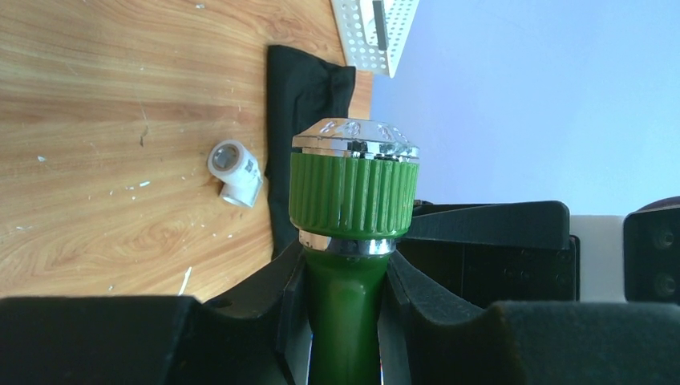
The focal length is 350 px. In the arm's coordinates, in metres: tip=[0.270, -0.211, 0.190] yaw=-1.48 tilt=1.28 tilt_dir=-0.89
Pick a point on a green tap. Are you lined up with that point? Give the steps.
Green tap: at (352, 192)
Going straight down, the gripper lands at: (65, 190)
Gap right in the picture ~ -0.046 m (as if seen from straight overhead; perspective puts the point's pixel right of the landing spot)
Gap up in the picture ~ 0.036 m
Picture right, in the arm's axes = (cos(yaw), sin(yaw)) = (cos(-1.48), sin(-1.48)) = (0.091, -0.996)
Picture up, in the arm's axes = (-sin(yaw), cos(yaw)) = (0.996, 0.091)
Move = gap right * picture right + gap up * picture up = -0.046 * (0.091, -0.996) + 0.036 * (0.996, 0.091) = (0.032, 0.049) m
New position = tip + move = (0.270, -0.211) + (0.032, 0.049) = (0.302, -0.162) m
Length of the move = sqrt(0.032**2 + 0.049**2) = 0.059 m
Lined up (within 0.02 m)? 0.059 >= 0.02, so no
